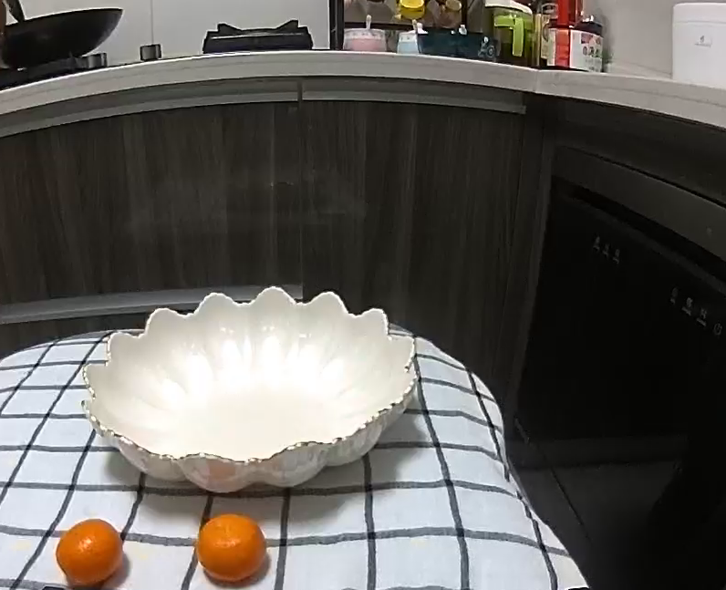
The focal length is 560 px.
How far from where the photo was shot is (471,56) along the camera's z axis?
91.5 centimetres

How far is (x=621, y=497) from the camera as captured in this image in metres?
0.654

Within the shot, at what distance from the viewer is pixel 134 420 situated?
45.0 centimetres

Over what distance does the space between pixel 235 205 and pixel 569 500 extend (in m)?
0.701

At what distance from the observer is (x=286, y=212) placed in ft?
2.931

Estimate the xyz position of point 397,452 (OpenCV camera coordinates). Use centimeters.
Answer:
(2.9, 12.9, 44.9)

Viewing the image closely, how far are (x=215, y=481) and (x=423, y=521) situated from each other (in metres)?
0.148

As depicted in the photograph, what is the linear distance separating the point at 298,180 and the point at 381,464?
0.556 meters

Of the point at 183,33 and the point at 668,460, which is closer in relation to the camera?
the point at 668,460

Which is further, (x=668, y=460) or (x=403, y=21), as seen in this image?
(x=403, y=21)

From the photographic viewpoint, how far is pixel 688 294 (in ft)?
1.756

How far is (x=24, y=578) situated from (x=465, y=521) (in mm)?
316

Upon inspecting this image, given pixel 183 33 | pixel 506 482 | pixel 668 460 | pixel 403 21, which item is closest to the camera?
pixel 506 482

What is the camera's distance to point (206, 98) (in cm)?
80.9

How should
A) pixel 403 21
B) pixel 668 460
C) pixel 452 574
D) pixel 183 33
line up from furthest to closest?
pixel 183 33, pixel 403 21, pixel 668 460, pixel 452 574

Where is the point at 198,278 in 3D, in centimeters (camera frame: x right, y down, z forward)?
(-27.2, -3.3, 91.4)

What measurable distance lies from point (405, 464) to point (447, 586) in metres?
0.129

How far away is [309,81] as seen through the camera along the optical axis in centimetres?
82.2

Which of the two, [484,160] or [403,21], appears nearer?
[484,160]

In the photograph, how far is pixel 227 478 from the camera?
13.90 inches

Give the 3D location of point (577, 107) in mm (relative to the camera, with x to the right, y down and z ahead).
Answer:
(317, -293, 767)

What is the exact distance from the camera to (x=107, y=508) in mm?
370

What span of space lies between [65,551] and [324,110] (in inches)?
28.28
